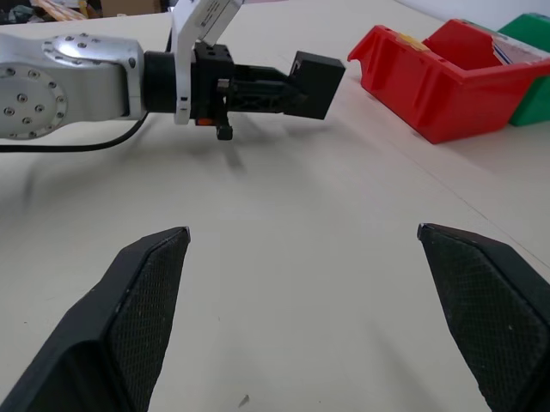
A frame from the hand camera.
Where along the depth axis is the box located at column 313, row 81, counting from the camera? Reply in plain English.
Answer: 12 inches or so.
Depth reading at pixel column 308, row 202? Reply in plain English.
Answer: Looks like 10 inches.
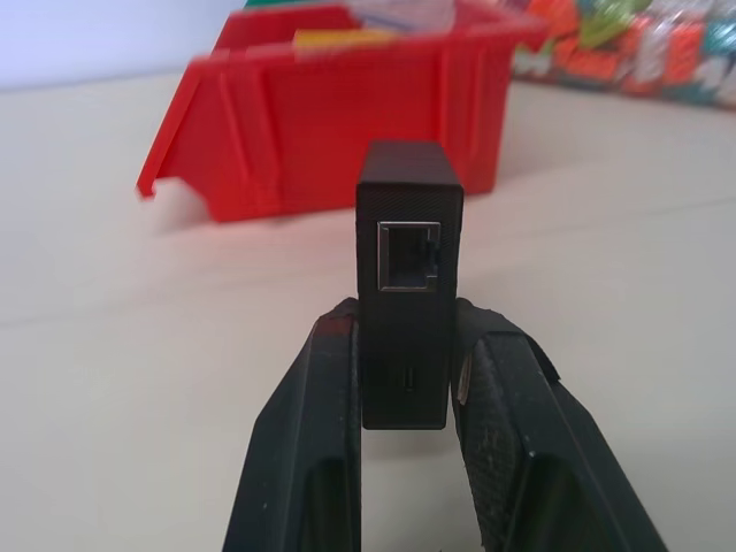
Where along the depth axis is the small black box located at column 409, row 288, counting from the camera? Reply in plain English.
Answer: 3 inches or so.
Depth reading at pixel column 243, row 182? Reply in plain English.
Answer: Looks like 8 inches.
